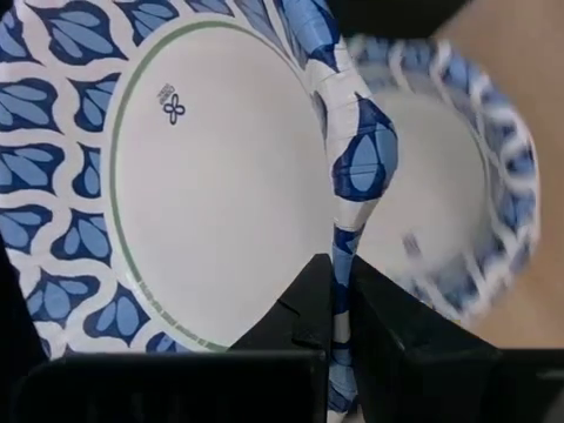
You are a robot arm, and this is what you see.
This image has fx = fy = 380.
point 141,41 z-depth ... 0.160 meters
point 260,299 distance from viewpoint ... 0.158 meters
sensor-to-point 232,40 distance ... 0.146 meters
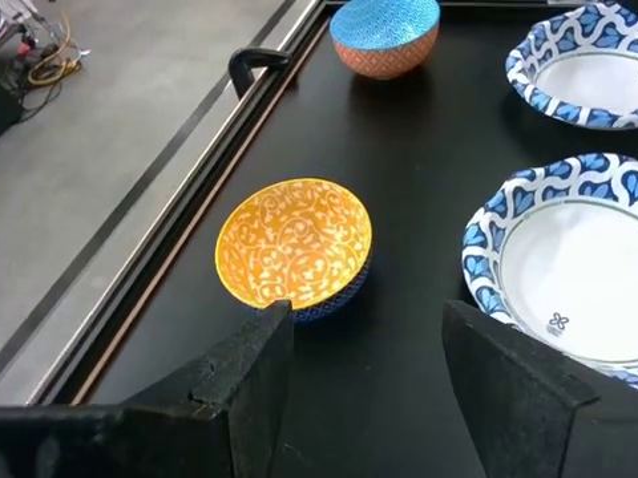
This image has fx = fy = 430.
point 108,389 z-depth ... 0.352 meters
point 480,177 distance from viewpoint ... 0.387 meters
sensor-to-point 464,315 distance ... 0.093 meters
